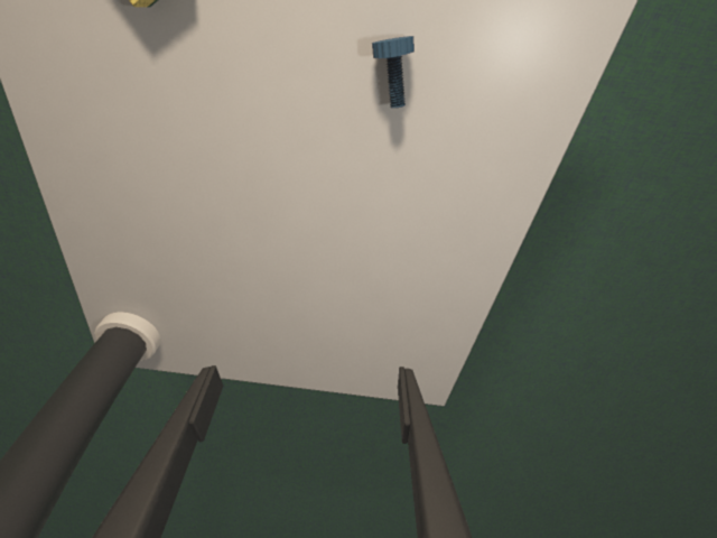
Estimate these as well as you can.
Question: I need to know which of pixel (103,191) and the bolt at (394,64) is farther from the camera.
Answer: pixel (103,191)

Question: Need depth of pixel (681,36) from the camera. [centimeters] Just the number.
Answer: 102

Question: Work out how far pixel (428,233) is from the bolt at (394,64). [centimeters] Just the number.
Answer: 20

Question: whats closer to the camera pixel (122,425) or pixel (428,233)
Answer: pixel (428,233)

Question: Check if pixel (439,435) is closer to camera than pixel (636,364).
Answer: nope

